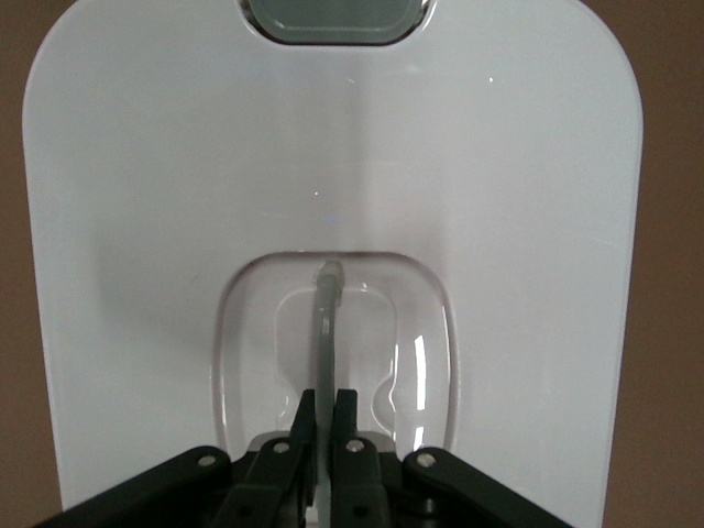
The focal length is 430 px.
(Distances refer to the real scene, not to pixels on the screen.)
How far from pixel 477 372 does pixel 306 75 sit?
0.130 meters

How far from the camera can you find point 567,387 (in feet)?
0.576

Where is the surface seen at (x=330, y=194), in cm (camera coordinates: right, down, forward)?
(-0.9, -2.7, 15.5)

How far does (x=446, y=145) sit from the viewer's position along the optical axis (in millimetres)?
153

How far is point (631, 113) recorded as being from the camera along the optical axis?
157 millimetres

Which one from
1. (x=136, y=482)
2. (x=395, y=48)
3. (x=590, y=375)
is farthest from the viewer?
(x=590, y=375)

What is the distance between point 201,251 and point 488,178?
0.360 feet

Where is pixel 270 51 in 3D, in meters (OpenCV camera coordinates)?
(-0.030, -0.077, 0.150)

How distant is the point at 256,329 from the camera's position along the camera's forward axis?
16.5 centimetres

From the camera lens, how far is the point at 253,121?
5.95 inches

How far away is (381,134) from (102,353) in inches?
5.31

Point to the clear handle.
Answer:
(327,319)

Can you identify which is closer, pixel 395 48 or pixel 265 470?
pixel 265 470

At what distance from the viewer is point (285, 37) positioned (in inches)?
5.89

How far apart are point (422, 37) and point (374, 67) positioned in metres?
0.020

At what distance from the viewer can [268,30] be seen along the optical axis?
149 mm

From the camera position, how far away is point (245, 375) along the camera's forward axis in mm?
168

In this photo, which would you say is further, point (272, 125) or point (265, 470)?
point (272, 125)
